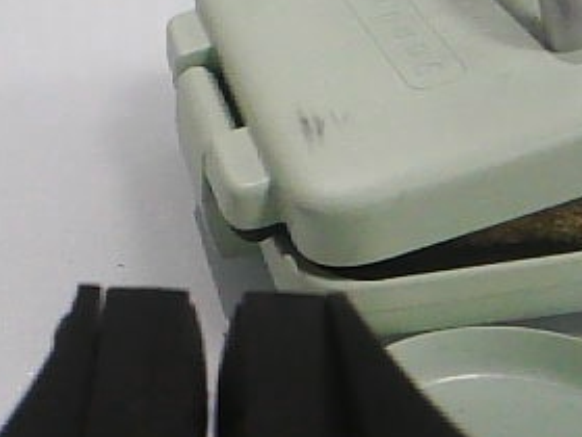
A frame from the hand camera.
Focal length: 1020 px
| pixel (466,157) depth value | 404 mm |
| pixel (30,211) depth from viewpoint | 551 mm |
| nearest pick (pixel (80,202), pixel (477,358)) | pixel (477,358) |
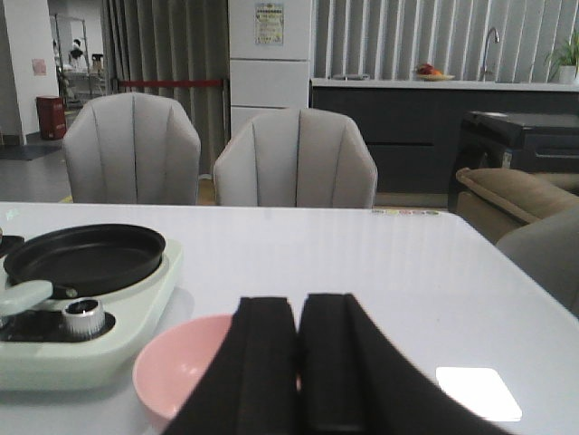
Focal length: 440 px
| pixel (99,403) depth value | 384 mm |
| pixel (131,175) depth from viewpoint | 1769 mm |
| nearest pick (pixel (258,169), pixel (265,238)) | pixel (265,238) |
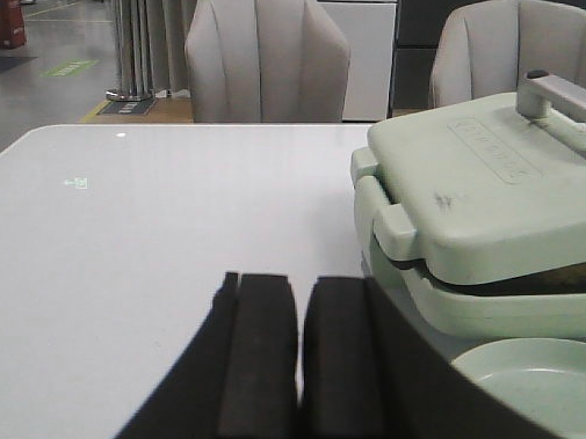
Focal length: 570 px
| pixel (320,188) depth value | 673 mm |
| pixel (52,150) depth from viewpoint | 783 mm |
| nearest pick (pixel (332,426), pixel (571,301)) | pixel (332,426) |
